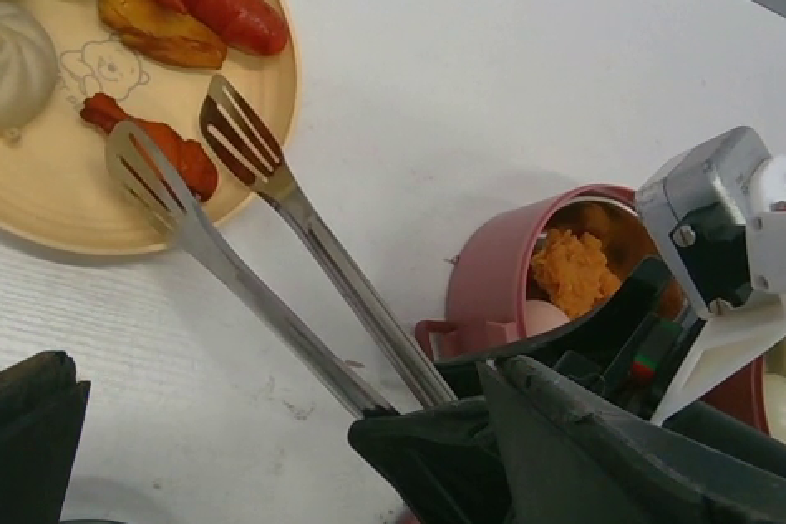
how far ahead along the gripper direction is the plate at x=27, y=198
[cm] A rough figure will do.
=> Close to 16 centimeters.
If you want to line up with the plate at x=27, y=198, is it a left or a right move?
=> That's left.
